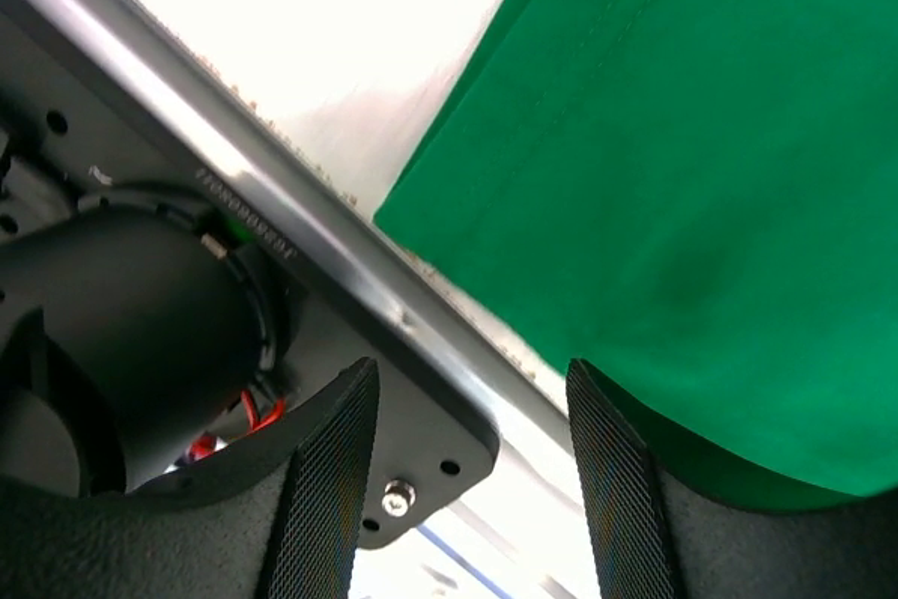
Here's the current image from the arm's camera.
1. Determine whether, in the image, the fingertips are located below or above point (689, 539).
Above.
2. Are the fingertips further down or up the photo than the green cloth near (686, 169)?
Down.
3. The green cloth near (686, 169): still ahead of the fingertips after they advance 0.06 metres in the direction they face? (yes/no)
No.
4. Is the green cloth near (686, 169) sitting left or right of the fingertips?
right
